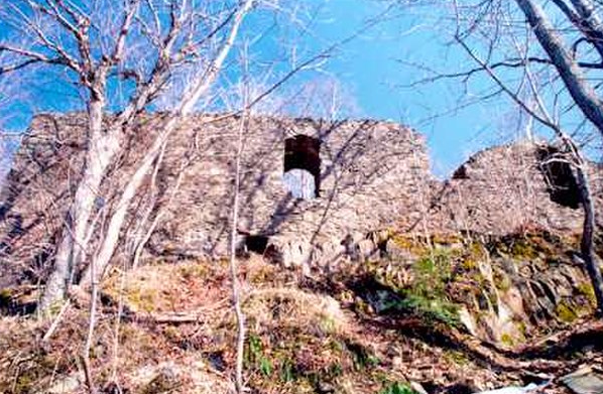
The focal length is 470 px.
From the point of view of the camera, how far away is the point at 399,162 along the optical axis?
32.1ft

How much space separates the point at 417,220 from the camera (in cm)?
916

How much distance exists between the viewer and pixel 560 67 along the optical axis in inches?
187

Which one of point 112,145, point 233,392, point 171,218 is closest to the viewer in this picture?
point 233,392

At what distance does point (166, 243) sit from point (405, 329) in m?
4.95

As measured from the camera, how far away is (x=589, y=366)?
4477mm

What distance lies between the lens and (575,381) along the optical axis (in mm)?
4127

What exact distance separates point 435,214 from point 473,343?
408 cm

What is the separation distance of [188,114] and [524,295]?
703 centimetres

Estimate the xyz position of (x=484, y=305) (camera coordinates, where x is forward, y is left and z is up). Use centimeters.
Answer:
(612, -241, -143)

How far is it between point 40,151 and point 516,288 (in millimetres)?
8937

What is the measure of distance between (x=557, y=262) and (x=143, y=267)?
670 centimetres

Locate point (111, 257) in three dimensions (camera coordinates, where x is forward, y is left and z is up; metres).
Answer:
(7.10, 2.91, -0.93)

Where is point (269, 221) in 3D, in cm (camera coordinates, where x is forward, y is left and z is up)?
(912, 62, -47)

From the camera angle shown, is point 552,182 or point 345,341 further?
point 552,182

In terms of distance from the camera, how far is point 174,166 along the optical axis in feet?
31.0

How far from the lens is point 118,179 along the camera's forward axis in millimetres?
7454

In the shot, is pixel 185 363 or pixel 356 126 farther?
pixel 356 126

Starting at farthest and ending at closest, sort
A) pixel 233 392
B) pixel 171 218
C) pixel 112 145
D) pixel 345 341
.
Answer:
pixel 171 218 > pixel 112 145 > pixel 345 341 > pixel 233 392

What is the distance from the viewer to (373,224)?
9.27 m

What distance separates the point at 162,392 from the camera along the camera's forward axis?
3741 millimetres

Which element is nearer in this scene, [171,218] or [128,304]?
[128,304]

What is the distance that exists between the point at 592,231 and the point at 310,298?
3392mm
